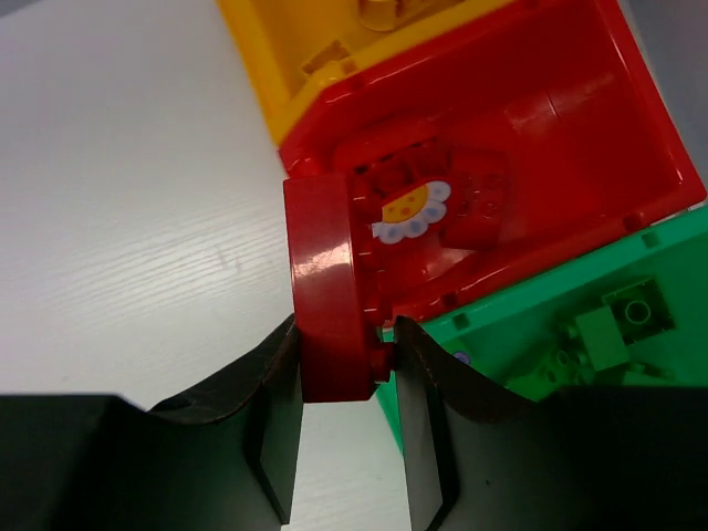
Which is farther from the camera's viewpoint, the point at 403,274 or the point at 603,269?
the point at 403,274

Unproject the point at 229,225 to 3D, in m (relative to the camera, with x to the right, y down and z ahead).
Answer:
(-0.081, -0.026, 0.294)

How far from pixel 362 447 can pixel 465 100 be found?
223mm

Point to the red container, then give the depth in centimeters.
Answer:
(553,122), 26.5 centimeters

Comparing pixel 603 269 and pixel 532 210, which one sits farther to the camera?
pixel 532 210

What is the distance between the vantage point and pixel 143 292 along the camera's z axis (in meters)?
0.299

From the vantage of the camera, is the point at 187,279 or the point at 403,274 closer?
the point at 403,274

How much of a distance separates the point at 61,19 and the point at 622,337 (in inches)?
16.65

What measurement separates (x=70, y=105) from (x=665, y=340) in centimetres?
41.3

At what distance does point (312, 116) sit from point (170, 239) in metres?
0.141

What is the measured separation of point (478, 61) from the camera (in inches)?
8.69

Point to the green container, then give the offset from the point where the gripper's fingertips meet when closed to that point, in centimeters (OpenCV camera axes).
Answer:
(520,343), offset (10.2, 2.7, 11.0)

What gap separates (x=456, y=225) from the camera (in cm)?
25.7

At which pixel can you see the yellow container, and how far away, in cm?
(315, 38), 27.7 cm

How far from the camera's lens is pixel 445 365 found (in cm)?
9.7

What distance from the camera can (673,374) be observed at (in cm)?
23.5

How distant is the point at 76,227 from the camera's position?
0.306 meters

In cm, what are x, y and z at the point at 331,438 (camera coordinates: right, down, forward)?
(-1.2, 11.4, 28.3)

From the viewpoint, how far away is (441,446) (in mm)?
69

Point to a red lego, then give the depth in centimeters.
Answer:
(326, 290), 12.9 centimeters

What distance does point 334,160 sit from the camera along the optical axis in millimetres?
252

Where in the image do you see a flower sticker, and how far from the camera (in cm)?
(415,208), 23.7 cm
